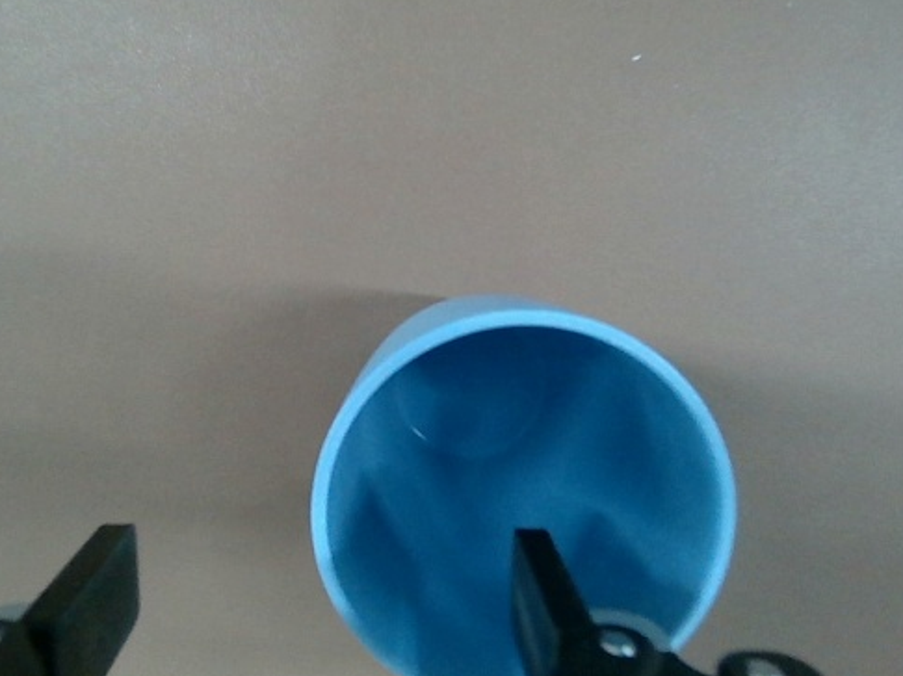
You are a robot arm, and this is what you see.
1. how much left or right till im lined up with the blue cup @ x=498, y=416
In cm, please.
right: 5.1
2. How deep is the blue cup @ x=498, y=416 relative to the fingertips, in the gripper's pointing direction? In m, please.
0.074
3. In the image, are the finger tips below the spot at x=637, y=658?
no
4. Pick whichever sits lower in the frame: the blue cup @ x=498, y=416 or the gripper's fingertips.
the gripper's fingertips
